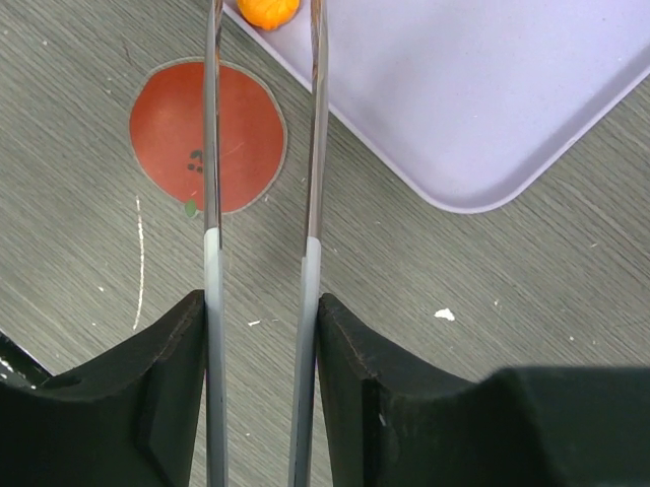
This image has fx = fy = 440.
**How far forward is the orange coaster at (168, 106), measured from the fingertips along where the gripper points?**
130 millimetres

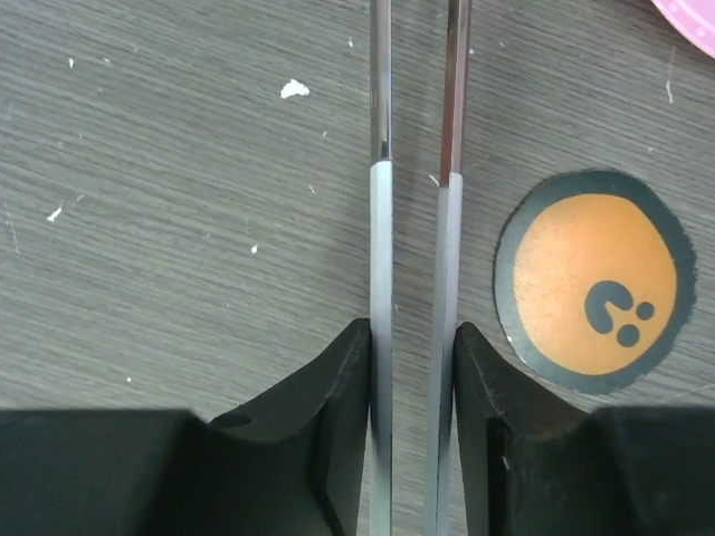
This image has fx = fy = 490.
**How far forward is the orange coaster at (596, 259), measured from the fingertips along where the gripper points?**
46 millimetres

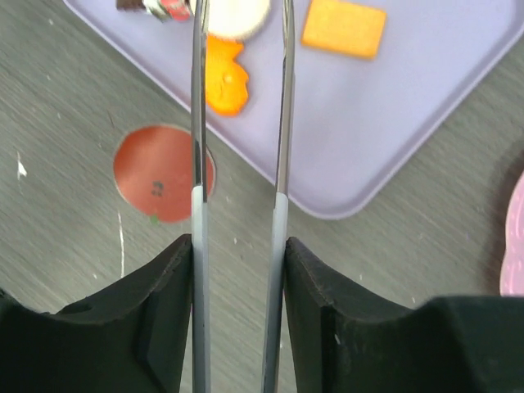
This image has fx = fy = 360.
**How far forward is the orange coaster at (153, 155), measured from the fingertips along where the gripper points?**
134 millimetres

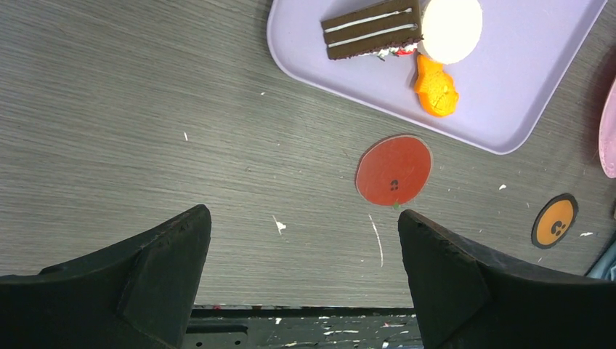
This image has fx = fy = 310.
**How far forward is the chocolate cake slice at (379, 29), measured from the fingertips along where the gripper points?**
145 millimetres

